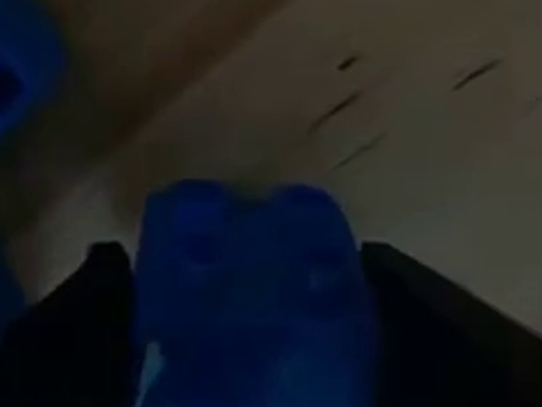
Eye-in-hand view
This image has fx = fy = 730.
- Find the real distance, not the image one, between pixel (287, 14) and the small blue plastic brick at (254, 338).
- Close to 4.7cm.
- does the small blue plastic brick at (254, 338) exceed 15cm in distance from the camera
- No.
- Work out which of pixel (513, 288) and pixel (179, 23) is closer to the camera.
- Pixel (179, 23) is closest.
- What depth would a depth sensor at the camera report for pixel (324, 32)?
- Around 10.7cm.
